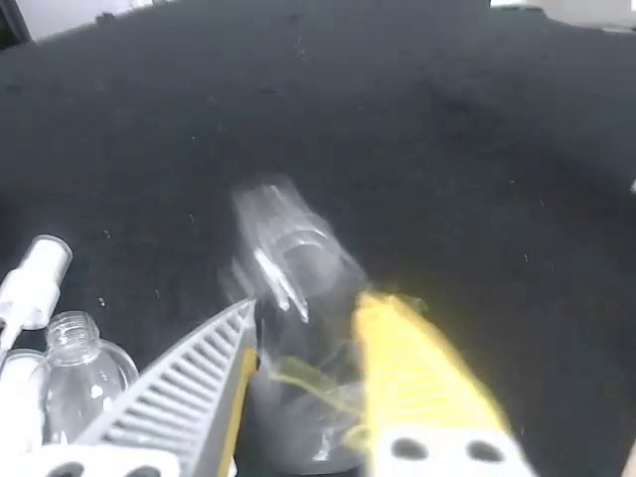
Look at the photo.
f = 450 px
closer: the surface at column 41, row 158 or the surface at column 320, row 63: the surface at column 41, row 158
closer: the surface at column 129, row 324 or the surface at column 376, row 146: the surface at column 129, row 324
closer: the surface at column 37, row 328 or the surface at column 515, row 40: the surface at column 37, row 328
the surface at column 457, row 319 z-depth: 22.8 centimeters
